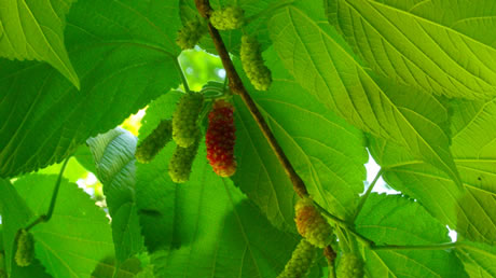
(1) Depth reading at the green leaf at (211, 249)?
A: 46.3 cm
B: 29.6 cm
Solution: B
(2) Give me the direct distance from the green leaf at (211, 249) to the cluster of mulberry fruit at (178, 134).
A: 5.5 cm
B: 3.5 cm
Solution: A
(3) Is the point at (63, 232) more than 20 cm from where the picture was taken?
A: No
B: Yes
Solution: B
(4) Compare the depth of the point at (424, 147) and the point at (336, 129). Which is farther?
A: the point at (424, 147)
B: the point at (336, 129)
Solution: B
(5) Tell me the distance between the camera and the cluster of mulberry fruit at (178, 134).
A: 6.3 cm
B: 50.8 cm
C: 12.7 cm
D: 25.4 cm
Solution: D
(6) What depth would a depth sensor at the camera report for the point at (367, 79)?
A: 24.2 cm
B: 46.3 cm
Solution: A
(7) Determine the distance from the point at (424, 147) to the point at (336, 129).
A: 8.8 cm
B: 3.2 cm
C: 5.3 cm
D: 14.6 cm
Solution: C
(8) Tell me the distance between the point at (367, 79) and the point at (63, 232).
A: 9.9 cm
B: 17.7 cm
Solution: B
